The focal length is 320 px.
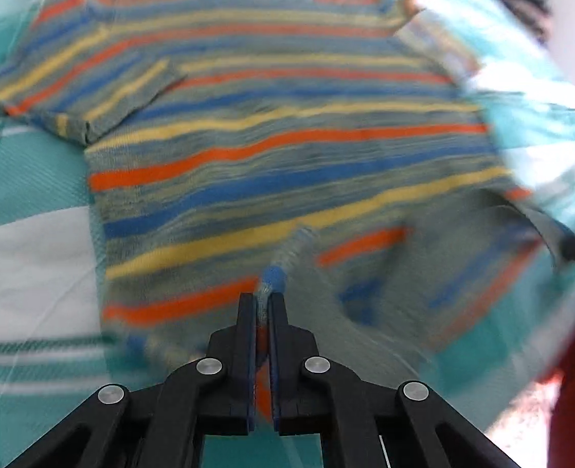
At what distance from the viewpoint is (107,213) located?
0.467 ft

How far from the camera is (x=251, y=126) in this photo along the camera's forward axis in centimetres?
19.0

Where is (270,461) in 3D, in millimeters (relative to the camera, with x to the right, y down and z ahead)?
(-5, 107, 121)

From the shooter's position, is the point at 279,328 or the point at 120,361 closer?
the point at 279,328

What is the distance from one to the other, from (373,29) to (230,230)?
306 millimetres

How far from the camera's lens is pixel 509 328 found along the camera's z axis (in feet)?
0.599

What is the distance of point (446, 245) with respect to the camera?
0.177 metres

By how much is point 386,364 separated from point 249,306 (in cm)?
8.2

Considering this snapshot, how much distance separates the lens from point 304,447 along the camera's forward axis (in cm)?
12.8

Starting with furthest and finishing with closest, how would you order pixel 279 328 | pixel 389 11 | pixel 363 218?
pixel 389 11
pixel 363 218
pixel 279 328

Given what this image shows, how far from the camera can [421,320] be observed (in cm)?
15.7

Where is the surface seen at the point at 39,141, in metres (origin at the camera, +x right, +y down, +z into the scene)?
(-0.161, -0.060, 0.154)

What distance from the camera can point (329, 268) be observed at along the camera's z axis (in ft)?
0.497

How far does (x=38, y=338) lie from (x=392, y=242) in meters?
0.193

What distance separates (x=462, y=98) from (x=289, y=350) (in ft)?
1.093

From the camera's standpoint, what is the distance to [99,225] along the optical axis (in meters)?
0.148

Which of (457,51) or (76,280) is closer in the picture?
(76,280)

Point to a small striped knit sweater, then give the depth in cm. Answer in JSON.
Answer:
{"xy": [263, 127], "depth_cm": 19.1}
